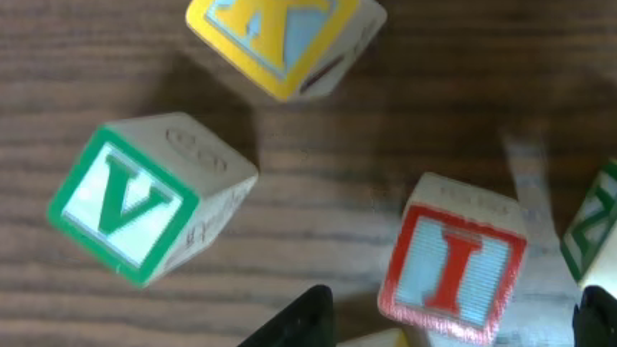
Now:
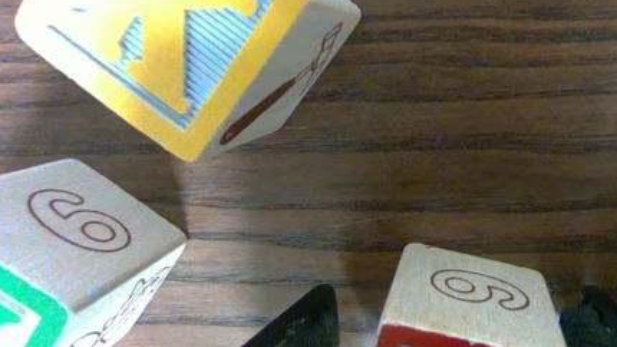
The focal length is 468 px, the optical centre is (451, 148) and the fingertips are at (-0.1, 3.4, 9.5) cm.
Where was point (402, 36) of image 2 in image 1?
[415, 32]
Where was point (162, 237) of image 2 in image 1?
[244, 168]
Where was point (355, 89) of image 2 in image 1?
[381, 67]
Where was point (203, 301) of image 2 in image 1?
[267, 220]
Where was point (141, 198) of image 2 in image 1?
[229, 143]
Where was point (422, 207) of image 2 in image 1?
[428, 152]
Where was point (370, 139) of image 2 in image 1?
[391, 104]
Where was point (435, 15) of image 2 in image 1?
[438, 17]
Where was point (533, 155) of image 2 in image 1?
[505, 116]
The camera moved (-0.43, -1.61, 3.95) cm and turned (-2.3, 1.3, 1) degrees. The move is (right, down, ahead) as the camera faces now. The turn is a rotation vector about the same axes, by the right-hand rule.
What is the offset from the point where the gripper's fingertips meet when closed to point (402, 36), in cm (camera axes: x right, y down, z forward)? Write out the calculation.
In image 1: (415, 32)
Lens distortion: small
Without the rotation = (415, 32) rotated by (2.3, -1.3, -1) degrees = (402, 12)
Parallax in y = 12 - 36 = -24 px
Pixels from centre = 12 - 148 = -136 px
Depth = (focal length · move down - pixels from centre · move ahead) / parallax = (468 · (-1.61) - (-136) · 3.95) / (-24) = (-753.48 - (-537.2)) / (-24) = -216.28 / (-24) = 9.0 cm
Right of the camera = (x - centre x) · depth / focal length = (402 - 451) · 9.0 / 468 = -0.9 cm
Down from the camera = (y - centre y) · depth / focal length = (36 - 148) · 9.0 / 468 = -2.2 cm
From the fingertips = (right, down, depth) - fingertips = (-0.9, -2.2, 9.0) - (-0.1, 3.4, 9.5) = (-0.8, -5.6, -0.5) cm
Would closing now pinch that exact spot? no
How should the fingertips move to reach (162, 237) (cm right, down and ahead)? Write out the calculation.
In image 1: (244, 168)
Lens distortion: small
Without the rotation = (244, 168) rotated by (2.3, -1.3, -1) degrees = (232, 153)
Parallax in y = 153 - 237 = -84 px
Pixels from centre = 153 - 148 = 5 px
Depth = (focal length · move down - pixels from centre · move ahead) / parallax = (468 · (-1.61) - 5 · 3.95) / (-84) = (-753.48 - 19.75) / (-84) = -773.23 / (-84) = 9.2 cm
Right of the camera = (x - centre x) · depth / focal length = (162 - 451) · 9.2 / 468 = -5.7 cm
Down from the camera = (y - centre y) · depth / focal length = (237 - 148) · 9.2 / 468 = 1.7 cm
From the fingertips = (right, down, depth) - fingertips = (-5.7, 1.7, 9.2) - (-0.1, 3.4, 9.5) = (-5.6, -1.7, -0.3) cm
Would closing now pinch that exact spot? no
